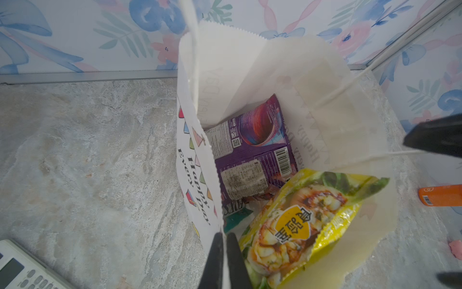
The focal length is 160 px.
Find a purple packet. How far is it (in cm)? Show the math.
Position in the image: (249, 141)
Edge pixels: (240, 115), (262, 194)
Span in the image = √((262 - 240)² + (194 - 115)²) = 82 px
Real span ≈ 11.5 cm
Distance from the camera = focal length × real span / span in the image = 160 × 11.5 / 82 = 22.4 cm
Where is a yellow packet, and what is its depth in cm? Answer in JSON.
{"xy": [307, 216], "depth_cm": 12.3}
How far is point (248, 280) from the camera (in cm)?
6.2
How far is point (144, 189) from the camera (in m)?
0.319
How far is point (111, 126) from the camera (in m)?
0.339
